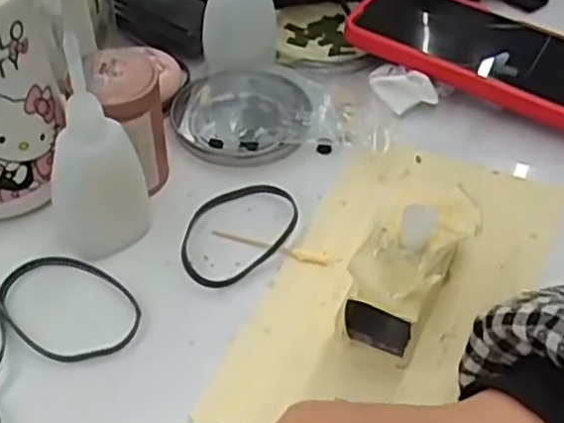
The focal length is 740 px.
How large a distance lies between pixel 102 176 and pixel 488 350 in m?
0.182

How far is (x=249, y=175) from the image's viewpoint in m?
0.389

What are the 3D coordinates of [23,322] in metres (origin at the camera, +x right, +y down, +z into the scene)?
(-0.114, 0.049, 0.320)

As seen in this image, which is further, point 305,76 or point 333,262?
point 305,76

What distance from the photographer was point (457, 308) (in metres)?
0.336

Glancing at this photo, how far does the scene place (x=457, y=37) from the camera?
728 millimetres

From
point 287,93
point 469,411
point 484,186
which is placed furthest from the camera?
point 287,93

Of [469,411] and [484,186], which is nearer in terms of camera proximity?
[469,411]

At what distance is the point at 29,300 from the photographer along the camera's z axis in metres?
0.328

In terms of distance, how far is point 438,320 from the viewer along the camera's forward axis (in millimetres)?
332

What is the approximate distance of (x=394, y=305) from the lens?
0.294m

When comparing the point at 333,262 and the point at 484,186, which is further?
the point at 484,186

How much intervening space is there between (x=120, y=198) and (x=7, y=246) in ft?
0.205

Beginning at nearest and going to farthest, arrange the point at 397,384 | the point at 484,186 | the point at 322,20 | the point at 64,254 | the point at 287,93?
the point at 397,384, the point at 64,254, the point at 484,186, the point at 287,93, the point at 322,20

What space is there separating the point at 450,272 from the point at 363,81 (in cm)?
14.6

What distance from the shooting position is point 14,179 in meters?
0.346

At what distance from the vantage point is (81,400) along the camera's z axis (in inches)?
11.64

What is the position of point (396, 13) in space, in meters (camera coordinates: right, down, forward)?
(0.113, -0.196, 0.733)

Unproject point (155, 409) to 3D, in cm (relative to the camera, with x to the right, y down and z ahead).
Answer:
(-5.1, 8.0, 29.5)

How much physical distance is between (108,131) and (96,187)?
0.093ft

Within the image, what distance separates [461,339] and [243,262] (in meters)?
0.106

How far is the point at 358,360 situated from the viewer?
1.032ft

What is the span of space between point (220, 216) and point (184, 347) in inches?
3.13
